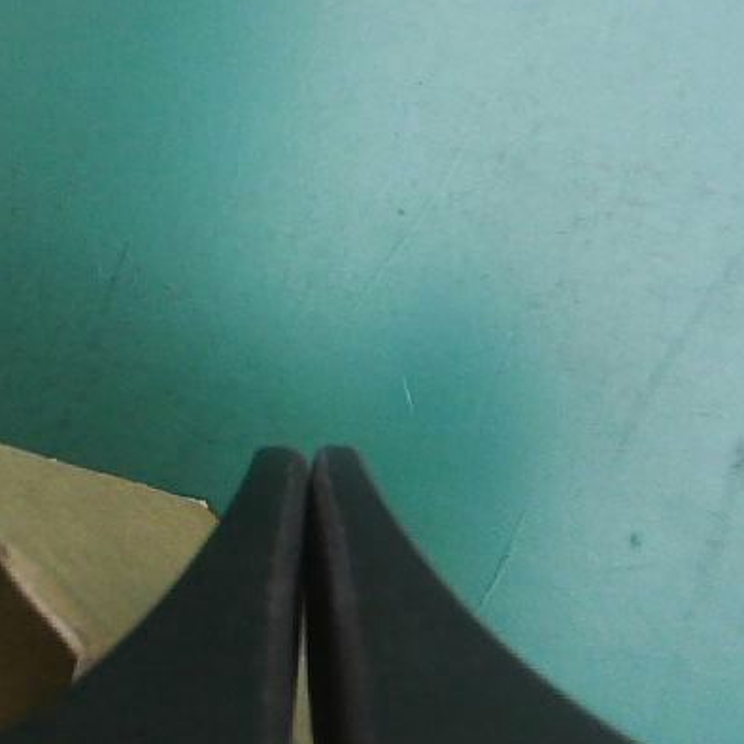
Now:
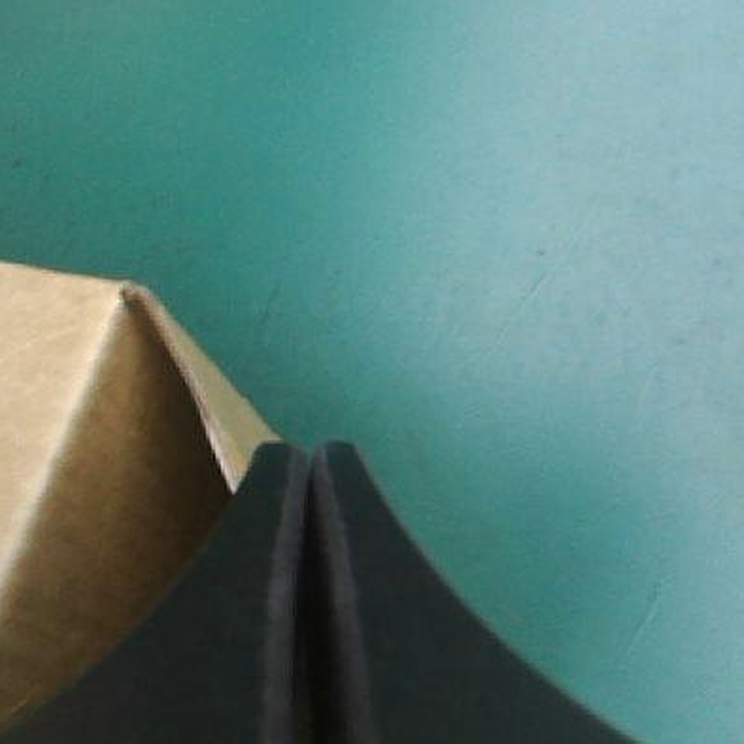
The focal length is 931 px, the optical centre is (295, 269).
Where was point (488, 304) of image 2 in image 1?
[346, 269]
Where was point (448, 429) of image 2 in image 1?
[306, 398]
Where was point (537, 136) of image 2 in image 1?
[396, 89]
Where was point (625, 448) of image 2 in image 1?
[481, 413]
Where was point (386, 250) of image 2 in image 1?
[239, 210]
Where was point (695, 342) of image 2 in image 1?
[551, 306]
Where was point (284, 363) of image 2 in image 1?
[133, 332]
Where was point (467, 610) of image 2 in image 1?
on the gripper
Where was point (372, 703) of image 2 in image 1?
on the gripper
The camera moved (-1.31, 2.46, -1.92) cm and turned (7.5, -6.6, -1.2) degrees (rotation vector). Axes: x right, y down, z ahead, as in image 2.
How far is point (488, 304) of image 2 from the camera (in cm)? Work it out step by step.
Same point in image 1: (346, 269)
Lens distortion: small
Without the rotation = (346, 269) rotated by (-7.5, 6.6, 1.2) degrees = (455, 395)
Shift in y = 395 - 304 = 91 px
Pixels from centre = 395 - 269 = 126 px
Depth = (focal length · move down - pixels from centre · move ahead) / shift = (931 · 2.46 - 126 · (-1.92)) / 91 = (2290.26 - (-241.92)) / 91 = 2532.18 / 91 = 27.8 cm
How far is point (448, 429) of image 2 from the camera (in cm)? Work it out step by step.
Same point in image 1: (306, 398)
Lens distortion: small
Without the rotation = (306, 398) rotated by (-7.5, 6.6, 1.2) degrees = (412, 528)
Shift in y = 528 - 429 = 99 px
Pixels from centre = 528 - 269 = 259 px
Depth = (focal length · move down - pixels from centre · move ahead) / shift = (931 · 2.46 - 259 · (-1.92)) / 99 = (2290.26 - (-497.28)) / 99 = 2787.54 / 99 = 28.2 cm
